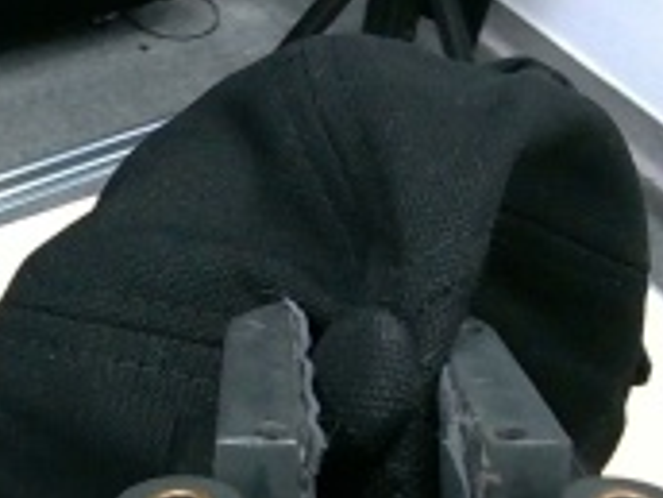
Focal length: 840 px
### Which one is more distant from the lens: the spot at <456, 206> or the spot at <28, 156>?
The spot at <28, 156>

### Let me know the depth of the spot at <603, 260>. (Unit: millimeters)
148 millimetres

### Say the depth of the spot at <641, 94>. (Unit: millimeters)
1682 millimetres

